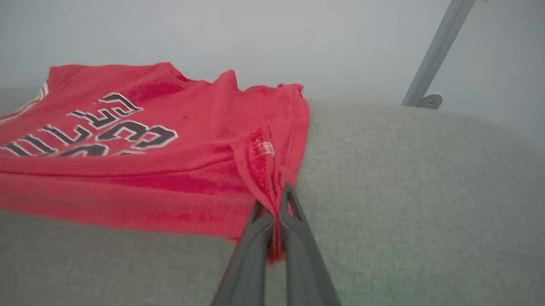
* **pixel (273,46)/pixel (158,124) closer to camera:** pixel (158,124)
* **pixel (406,266) observed depth:** 14.7 cm
* **depth at pixel (223,125):** 24.5 cm
* **pixel (420,115) z-depth:** 26.6 cm
* **pixel (223,125)–pixel (406,266) distance:** 21.3 cm
* **pixel (327,39) camera range:** 35.0 cm
* **dist pixel (327,39) to pixel (420,115):** 19.2 cm
* **pixel (273,46) ↔ pixel (158,124) distance:** 23.5 cm
